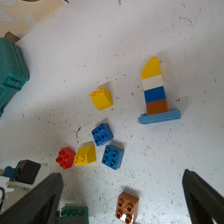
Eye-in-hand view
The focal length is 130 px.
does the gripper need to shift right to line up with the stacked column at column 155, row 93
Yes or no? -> Yes.
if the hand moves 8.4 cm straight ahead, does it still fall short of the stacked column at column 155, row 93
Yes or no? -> Yes.
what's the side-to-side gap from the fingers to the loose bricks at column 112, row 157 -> Left 0.015 m.
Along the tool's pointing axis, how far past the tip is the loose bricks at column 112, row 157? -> 0.104 m.
